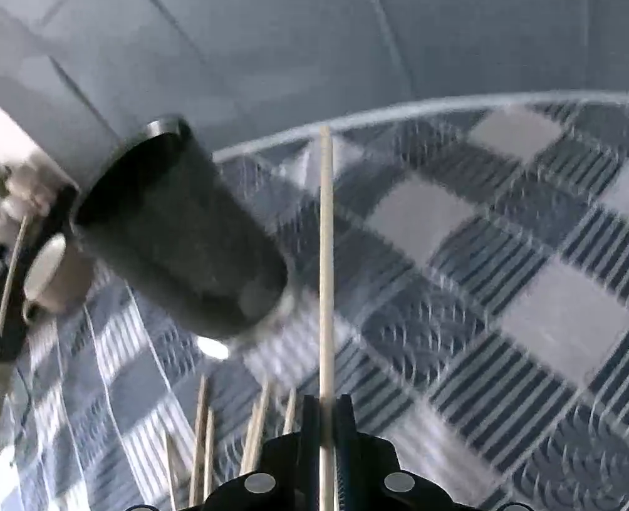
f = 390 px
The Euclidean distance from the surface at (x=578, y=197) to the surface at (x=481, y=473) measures 23 centimeters.
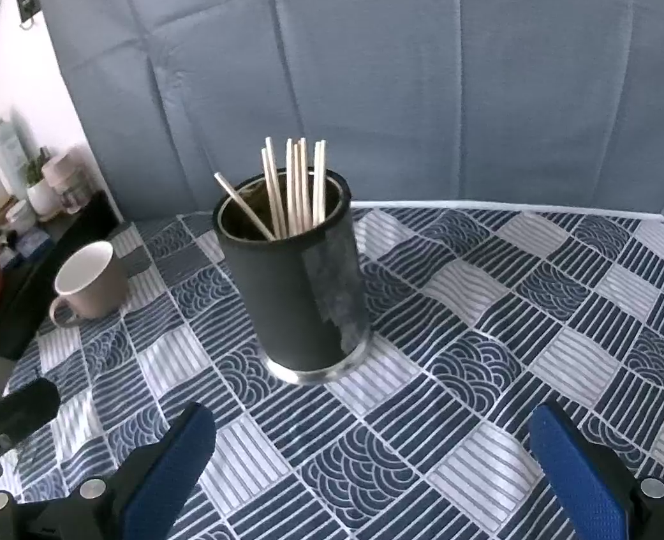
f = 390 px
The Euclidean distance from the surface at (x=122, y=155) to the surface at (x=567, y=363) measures 69 centimeters.
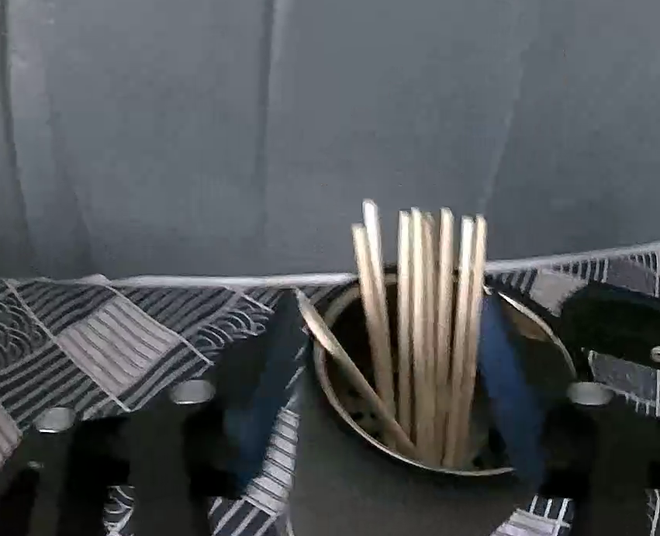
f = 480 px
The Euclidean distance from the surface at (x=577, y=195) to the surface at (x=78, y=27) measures 47 centimeters.
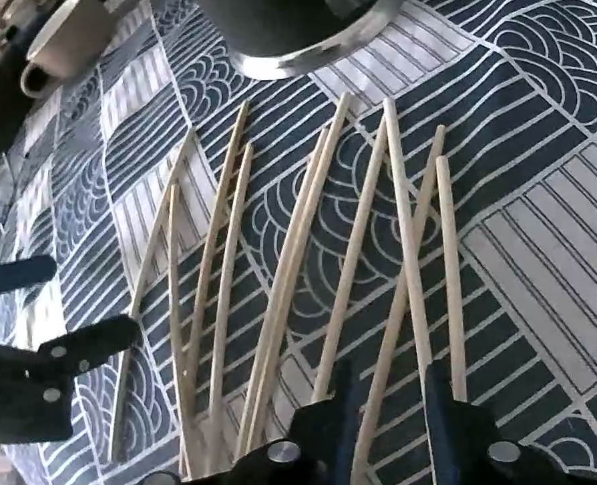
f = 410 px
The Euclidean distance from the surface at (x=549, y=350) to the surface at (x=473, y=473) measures 7 centimeters.
